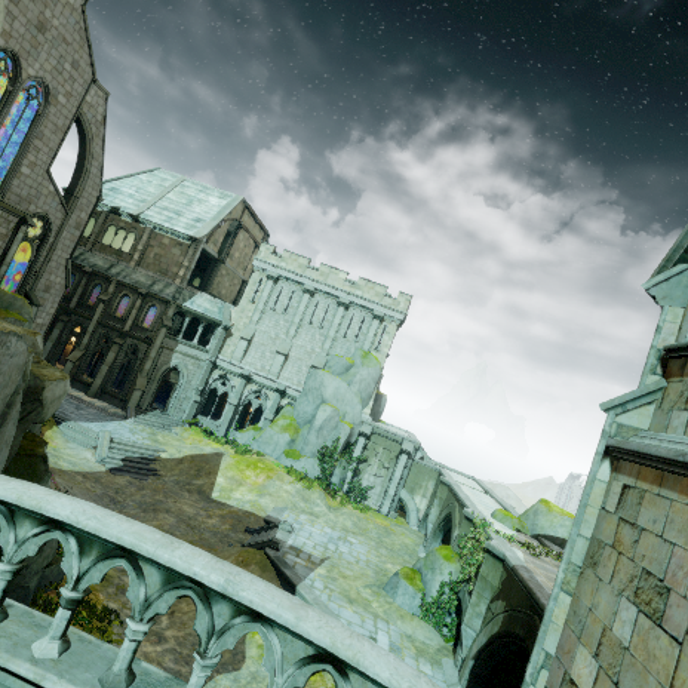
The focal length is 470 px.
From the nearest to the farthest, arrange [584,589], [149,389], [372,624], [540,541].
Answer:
[584,589] → [372,624] → [540,541] → [149,389]

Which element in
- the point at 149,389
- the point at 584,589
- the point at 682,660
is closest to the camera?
the point at 682,660

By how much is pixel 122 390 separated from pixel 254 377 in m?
11.4

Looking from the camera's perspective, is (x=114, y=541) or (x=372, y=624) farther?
(x=372, y=624)

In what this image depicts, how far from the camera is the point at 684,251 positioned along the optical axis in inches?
303

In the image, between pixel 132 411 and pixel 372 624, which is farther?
pixel 132 411

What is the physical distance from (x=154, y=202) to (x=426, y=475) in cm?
3233

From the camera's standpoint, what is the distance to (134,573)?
4.37 m

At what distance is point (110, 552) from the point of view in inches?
172

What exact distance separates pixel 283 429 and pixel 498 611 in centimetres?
2319

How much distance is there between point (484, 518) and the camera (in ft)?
70.3

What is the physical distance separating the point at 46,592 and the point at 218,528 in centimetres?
1069

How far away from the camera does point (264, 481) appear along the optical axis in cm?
3184

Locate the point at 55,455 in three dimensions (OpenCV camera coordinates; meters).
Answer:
(-15.19, 5.80, 25.17)

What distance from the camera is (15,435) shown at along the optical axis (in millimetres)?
12962

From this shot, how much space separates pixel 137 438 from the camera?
31.8 metres

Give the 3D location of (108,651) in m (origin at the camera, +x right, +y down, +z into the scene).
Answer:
(-2.21, 2.86, 4.60)

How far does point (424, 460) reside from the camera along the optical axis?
38401 millimetres

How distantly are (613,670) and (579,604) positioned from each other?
4.11 feet

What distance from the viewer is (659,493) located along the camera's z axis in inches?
248

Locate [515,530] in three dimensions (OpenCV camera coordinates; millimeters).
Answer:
(8529, 9225, 24466)

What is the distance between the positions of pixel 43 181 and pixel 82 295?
12.2 meters

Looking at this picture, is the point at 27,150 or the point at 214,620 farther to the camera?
the point at 27,150
